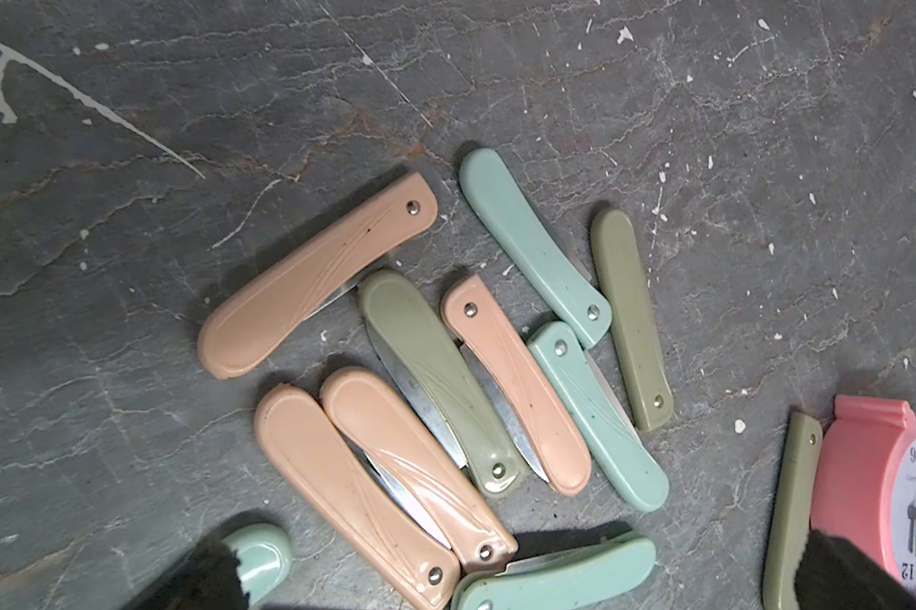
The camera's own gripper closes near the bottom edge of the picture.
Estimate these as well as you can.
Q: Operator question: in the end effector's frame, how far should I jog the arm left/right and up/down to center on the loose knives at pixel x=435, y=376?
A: 3.6 centimeters left, 5.6 centimeters down
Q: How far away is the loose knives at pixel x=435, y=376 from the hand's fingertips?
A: around 14.0 centimeters
